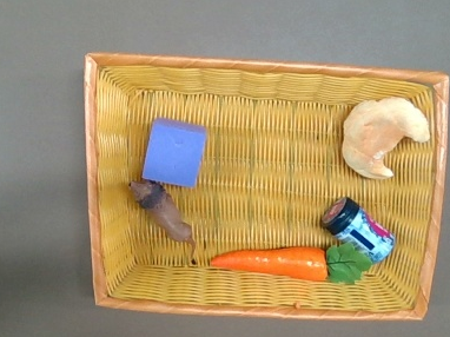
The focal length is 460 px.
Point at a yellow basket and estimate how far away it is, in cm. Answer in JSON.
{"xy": [273, 167], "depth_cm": 56.0}
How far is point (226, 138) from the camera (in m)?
0.551
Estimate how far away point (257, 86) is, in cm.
51.4
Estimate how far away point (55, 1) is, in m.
0.528
